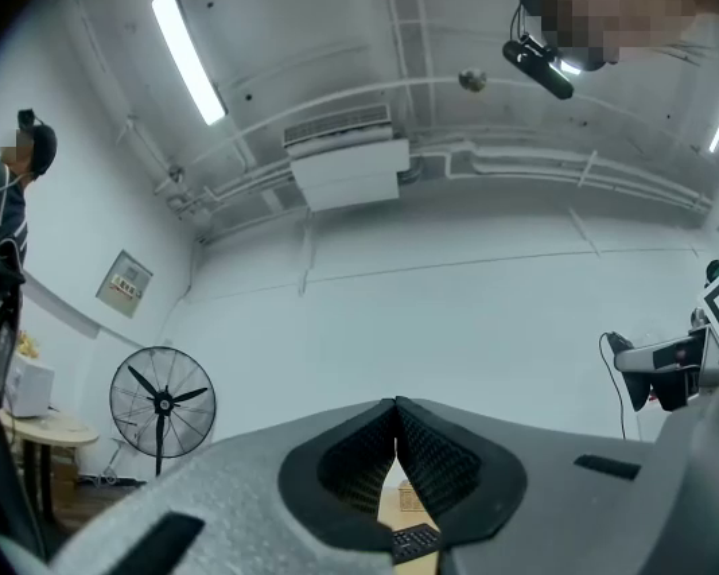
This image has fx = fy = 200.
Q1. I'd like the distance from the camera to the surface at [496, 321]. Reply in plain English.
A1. Along the camera's viewing axis, the surface at [496, 321] is 1.09 m out.

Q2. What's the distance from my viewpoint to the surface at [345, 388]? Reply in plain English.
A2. Measured from the camera, the surface at [345, 388] is 1.12 m away.

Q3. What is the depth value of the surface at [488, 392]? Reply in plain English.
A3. The z-distance from the camera to the surface at [488, 392] is 0.89 m.

